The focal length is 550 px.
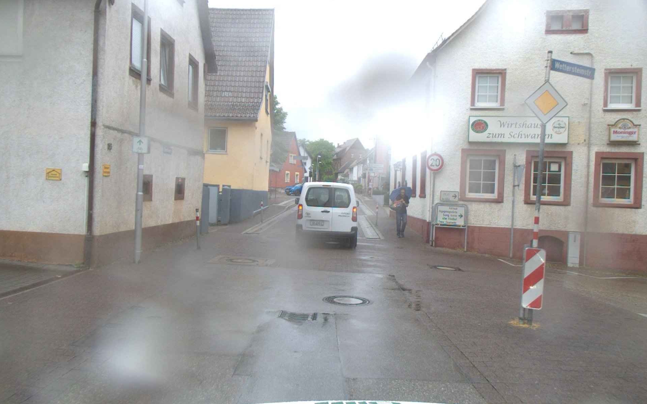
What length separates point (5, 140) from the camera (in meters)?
10.1

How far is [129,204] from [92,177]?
1.35 meters

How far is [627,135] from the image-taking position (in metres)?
16.5

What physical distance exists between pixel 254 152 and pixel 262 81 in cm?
376

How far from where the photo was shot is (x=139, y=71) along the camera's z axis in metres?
11.9

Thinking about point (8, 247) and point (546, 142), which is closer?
point (8, 247)

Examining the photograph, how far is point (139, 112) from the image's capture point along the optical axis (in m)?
11.6

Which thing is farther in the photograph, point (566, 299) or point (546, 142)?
point (546, 142)

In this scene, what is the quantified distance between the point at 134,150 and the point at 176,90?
3.47 metres

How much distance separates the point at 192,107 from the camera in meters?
15.5

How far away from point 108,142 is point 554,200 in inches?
520

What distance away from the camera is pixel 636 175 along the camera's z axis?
16713mm

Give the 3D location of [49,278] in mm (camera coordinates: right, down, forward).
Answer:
(-4473, 1197, 8991)

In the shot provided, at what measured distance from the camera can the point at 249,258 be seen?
12.2 meters

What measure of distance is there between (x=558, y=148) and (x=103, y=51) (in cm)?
1345

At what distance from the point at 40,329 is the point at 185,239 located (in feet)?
23.7

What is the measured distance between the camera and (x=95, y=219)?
32.8ft

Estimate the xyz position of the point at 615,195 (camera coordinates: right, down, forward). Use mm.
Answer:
(10806, -222, 20102)

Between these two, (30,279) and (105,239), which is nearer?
(30,279)

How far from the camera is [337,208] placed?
49.4 ft

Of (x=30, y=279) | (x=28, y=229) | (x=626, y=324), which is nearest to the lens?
(x=626, y=324)

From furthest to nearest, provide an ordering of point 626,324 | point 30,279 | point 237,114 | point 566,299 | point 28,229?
point 237,114 > point 28,229 > point 566,299 > point 30,279 > point 626,324

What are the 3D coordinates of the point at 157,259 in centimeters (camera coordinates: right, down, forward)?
(-348, 116, 1153)
